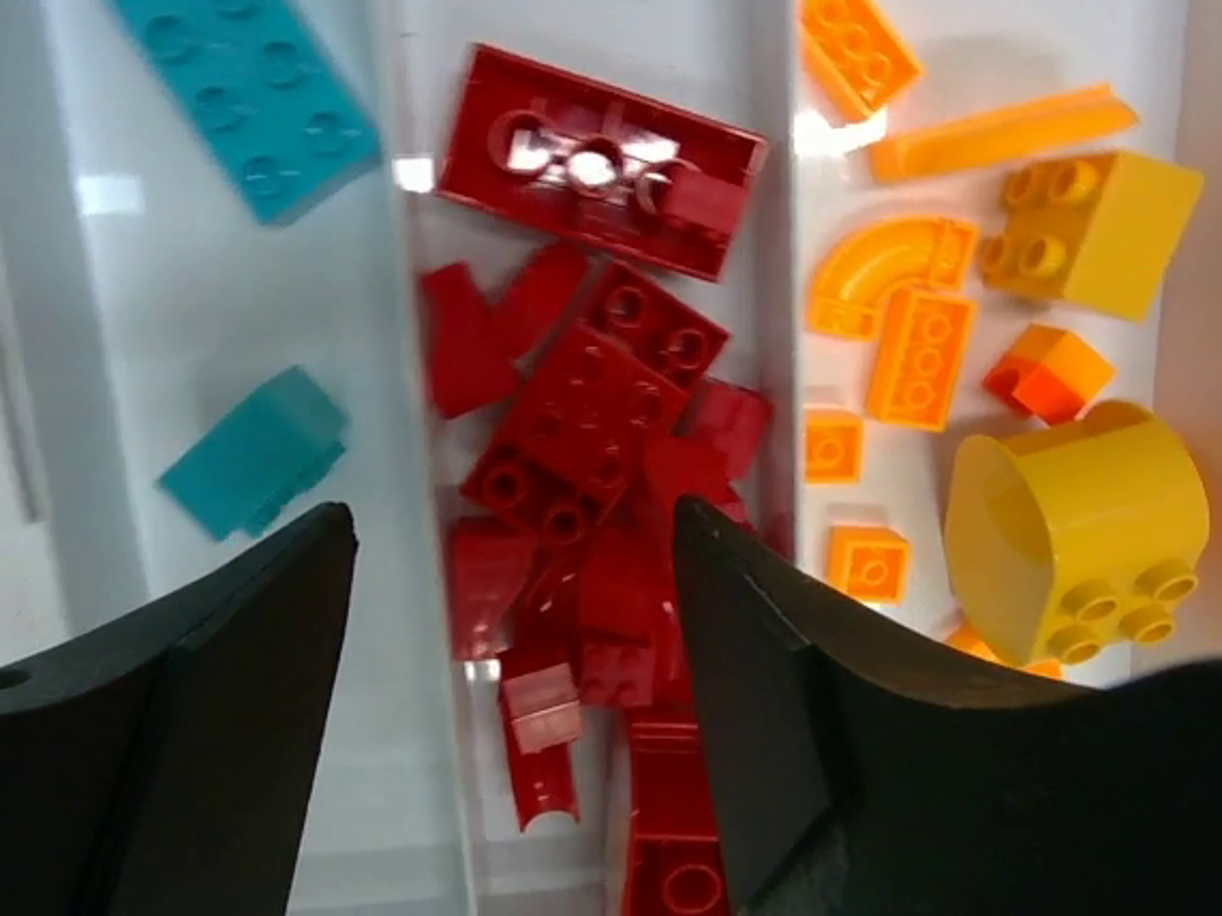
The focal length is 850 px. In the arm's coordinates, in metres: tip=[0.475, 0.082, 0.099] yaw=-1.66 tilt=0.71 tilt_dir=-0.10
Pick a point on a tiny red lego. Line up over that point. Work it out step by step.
Tiny red lego: pixel (474, 375)
Going straight down, the gripper lands at: (518, 465)
Gap right in the picture ≈ -0.010 m
Gap up in the picture ≈ 0.019 m
Picture right, in the arm's axes = (cos(yaw), sin(yaw)) = (cos(-1.66), sin(-1.66)) = (-0.089, -0.996)
Picture up, in the arm's axes = (-sin(yaw), cos(yaw)) = (0.996, -0.089)
Move = gap right × picture right + gap up × picture up = -0.010 × (-0.089, -0.996) + 0.019 × (0.996, -0.089) = (0.020, 0.008) m
New position = tip + move = (0.475, 0.082) + (0.020, 0.008) = (0.495, 0.090) m
Length of the move = √(0.020² + 0.008²) = 0.022 m
Lined up before moving (within 0.02 m)? 0.022 ≥ 0.02, so no
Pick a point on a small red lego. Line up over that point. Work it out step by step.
Small red lego: pixel (491, 557)
Going straight down, the gripper lands at: (518, 465)
Gap right in the picture ≈ -0.007 m
Gap up in the picture ≈ -0.024 m
Picture right, in the arm's axes = (cos(yaw), sin(yaw)) = (cos(-1.66), sin(-1.66)) = (-0.089, -0.996)
Picture up, in the arm's axes = (-sin(yaw), cos(yaw)) = (0.996, -0.089)
Move = gap right × picture right + gap up × picture up = -0.007 × (-0.089, -0.996) + (-0.024) × (0.996, -0.089) = (-0.023, 0.009) m
New position = tip + move = (0.475, 0.082) + (-0.023, 0.009) = (0.452, 0.091) m
Length of the move = √((-0.023)² + 0.009²) = 0.025 m
Lined up before moving (within 0.02 m)? 0.025 ≥ 0.02, so no
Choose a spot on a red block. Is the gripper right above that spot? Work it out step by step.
Red block: pixel (576, 157)
Going straight down, the gripper lands at: (518, 465)
Gap right in the picture ≈ 0.014 m
Gap up in the picture ≈ 0.066 m
Picture right, in the arm's axes = (cos(yaw), sin(yaw)) = (cos(-1.66), sin(-1.66)) = (-0.089, -0.996)
Picture up, in the arm's axes = (-sin(yaw), cos(yaw)) = (0.996, -0.089)
Move = gap right × picture right + gap up × picture up = 0.014 × (-0.089, -0.996) + 0.066 × (0.996, -0.089) = (0.064, -0.020) m
New position = tip + move = (0.475, 0.082) + (0.064, -0.020) = (0.539, 0.062) m
Length of the move = √(0.064² + (-0.020)²) = 0.067 m
Lined up (within 0.02 m)? 0.067 ≥ 0.02, so no
